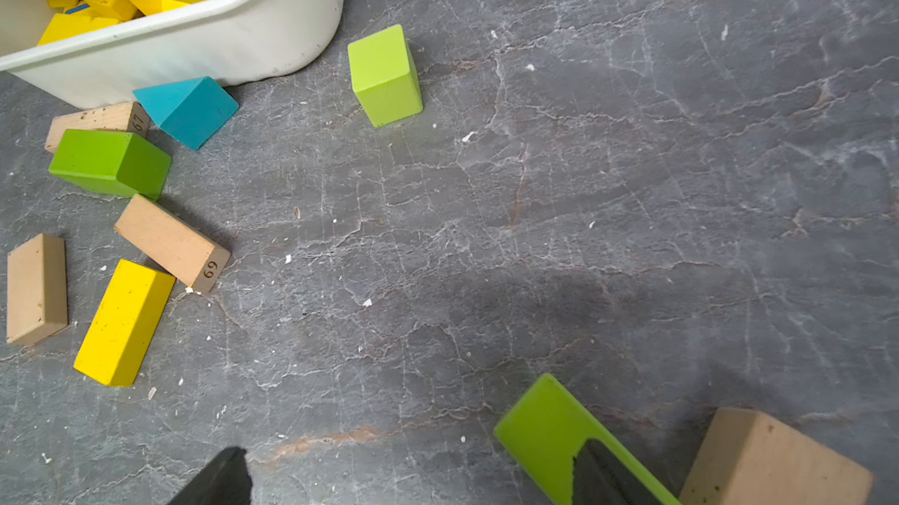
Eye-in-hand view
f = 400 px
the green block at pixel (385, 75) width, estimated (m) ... 0.032
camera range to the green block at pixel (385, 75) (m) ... 0.195
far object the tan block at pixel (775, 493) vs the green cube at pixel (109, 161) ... green cube
